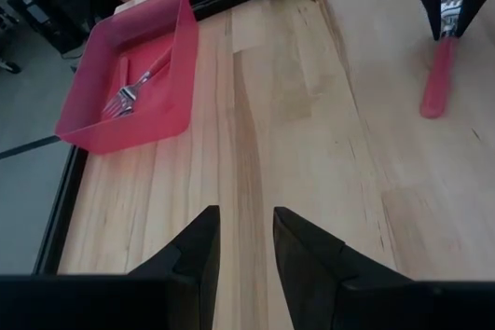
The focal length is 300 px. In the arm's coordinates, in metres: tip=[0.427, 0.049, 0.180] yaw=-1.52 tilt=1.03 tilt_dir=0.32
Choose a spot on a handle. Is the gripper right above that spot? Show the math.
Handle: pixel (436, 92)
Where the gripper would land: (331, 313)
Offset right in the picture ≈ 0.137 m
Offset up in the picture ≈ 0.182 m
Picture right, in the arm's axes = (cos(yaw), sin(yaw)) = (cos(-1.52), sin(-1.52)) = (0.051, -0.999)
Picture up, in the arm's axes = (-sin(yaw), cos(yaw)) = (0.999, 0.051)
Move = offset right × picture right + offset up × picture up = 0.137 × (0.051, -0.999) + 0.182 × (0.999, 0.051) = (0.189, -0.128) m
Goal = tip + move = (0.427, 0.049) + (0.189, -0.128) = (0.616, -0.079) m
Distance to move = √(0.189² + (-0.128)²) = 0.228 m
Lined up (within 0.02 m)? 0.228 ≥ 0.02, so no
